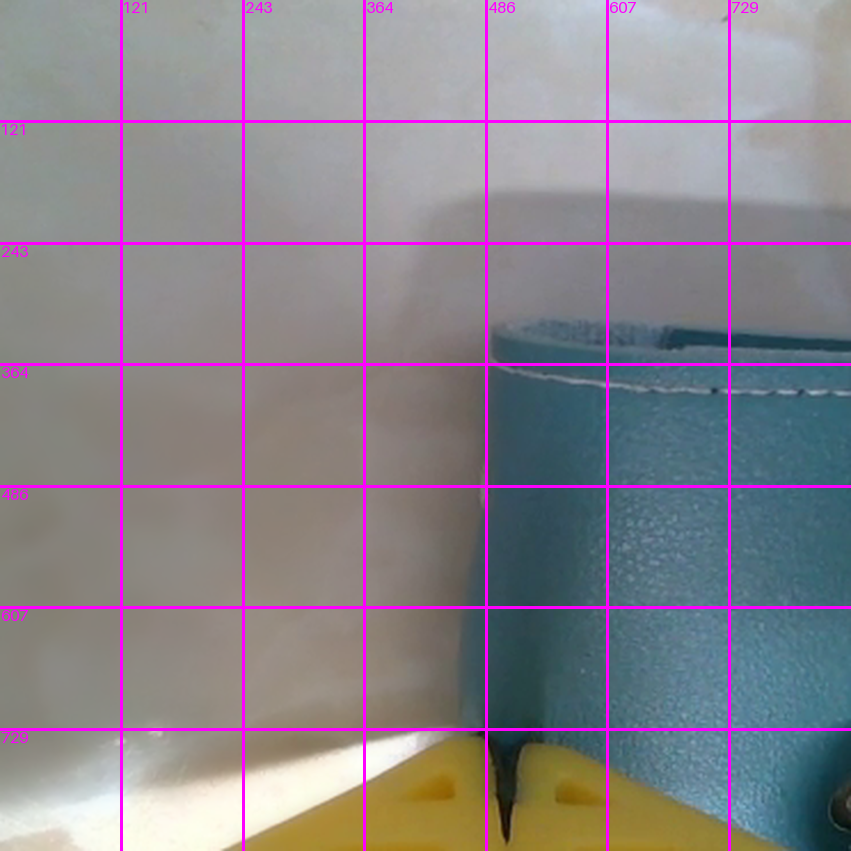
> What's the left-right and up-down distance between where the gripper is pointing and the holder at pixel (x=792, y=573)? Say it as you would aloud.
right twenty-eight millimetres / up twenty-three millimetres
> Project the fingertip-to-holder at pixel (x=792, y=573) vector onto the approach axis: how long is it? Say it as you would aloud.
seven millimetres
